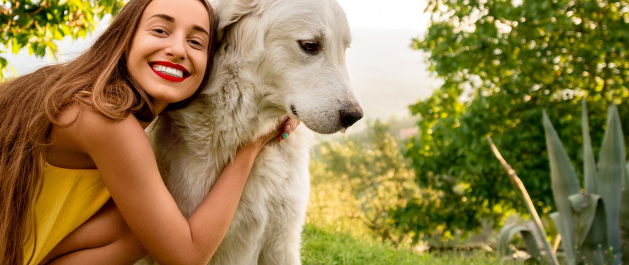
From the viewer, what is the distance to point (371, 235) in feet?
20.3

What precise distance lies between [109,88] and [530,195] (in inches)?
367

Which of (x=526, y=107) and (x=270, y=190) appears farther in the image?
(x=526, y=107)

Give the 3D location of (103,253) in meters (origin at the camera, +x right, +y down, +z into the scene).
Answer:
(-0.70, 0.40, 2.12)

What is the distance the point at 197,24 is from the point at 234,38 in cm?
17

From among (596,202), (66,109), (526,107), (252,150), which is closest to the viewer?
(66,109)

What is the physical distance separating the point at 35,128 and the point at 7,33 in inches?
163

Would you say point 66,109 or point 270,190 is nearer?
point 66,109

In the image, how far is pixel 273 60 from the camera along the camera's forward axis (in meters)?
2.20

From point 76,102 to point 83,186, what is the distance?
13.9 inches

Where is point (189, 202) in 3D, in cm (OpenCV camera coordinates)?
(-44, 25, 228)

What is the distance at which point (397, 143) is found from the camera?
2904 centimetres

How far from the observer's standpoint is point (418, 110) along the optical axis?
12148 millimetres

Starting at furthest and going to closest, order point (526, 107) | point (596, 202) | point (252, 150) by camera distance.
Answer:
point (526, 107)
point (596, 202)
point (252, 150)

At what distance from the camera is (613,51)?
10.4 meters

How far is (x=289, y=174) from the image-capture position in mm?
2426

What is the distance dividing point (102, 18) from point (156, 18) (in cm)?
479

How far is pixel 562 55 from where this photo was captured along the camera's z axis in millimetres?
10760

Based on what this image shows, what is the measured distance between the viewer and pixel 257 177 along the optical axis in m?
2.35

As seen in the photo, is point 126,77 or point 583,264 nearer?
point 126,77

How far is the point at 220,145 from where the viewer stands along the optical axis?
2295 millimetres

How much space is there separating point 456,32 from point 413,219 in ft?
10.7

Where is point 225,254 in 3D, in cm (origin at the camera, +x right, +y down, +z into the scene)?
(-33, 45, 240)
